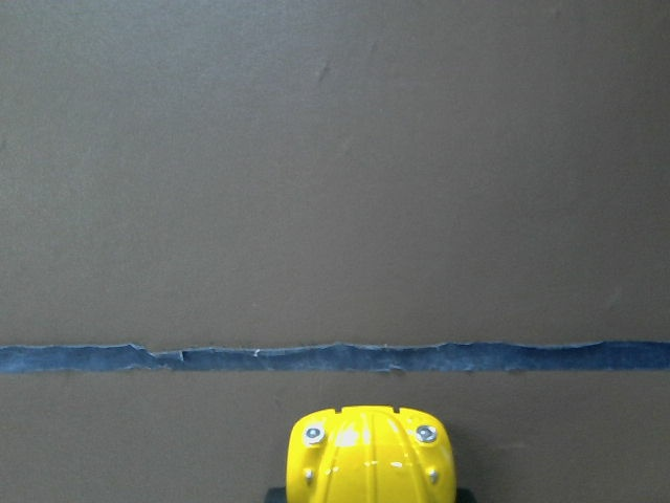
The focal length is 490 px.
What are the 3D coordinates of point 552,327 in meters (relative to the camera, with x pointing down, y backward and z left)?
(0.025, -0.167, -0.074)

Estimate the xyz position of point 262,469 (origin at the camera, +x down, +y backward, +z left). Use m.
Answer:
(0.072, -0.163, 0.024)

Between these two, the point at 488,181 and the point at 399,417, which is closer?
the point at 399,417

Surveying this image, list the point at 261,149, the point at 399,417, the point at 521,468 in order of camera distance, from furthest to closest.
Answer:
the point at 261,149 > the point at 521,468 > the point at 399,417

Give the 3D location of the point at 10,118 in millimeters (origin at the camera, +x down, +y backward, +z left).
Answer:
(-52, -186, 124)

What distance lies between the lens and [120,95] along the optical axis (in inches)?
7.32

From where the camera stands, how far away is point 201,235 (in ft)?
0.578

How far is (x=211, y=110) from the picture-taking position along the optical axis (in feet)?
0.603

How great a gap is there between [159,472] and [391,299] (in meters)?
0.098

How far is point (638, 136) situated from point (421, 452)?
0.453 feet

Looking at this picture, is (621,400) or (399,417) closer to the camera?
(399,417)

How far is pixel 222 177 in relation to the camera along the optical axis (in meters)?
0.179

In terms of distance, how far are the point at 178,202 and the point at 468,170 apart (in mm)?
106

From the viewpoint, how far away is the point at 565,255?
0.560 feet

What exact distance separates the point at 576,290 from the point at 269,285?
107 millimetres

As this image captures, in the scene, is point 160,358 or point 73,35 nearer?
point 160,358

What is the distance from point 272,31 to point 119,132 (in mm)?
70

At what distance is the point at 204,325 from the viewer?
17.1cm

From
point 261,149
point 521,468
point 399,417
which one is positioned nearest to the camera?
point 399,417

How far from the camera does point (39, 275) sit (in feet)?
0.577

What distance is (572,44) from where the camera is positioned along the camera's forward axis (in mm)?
183

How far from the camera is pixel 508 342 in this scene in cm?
16.7

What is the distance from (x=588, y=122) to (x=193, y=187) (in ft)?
0.483
